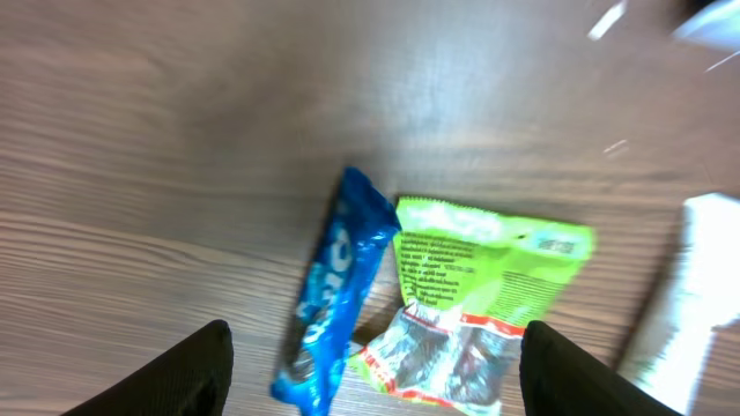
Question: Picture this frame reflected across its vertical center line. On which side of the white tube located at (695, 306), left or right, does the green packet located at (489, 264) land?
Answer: right

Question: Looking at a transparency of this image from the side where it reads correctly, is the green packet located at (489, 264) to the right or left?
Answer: right

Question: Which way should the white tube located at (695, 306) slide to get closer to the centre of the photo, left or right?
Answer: left

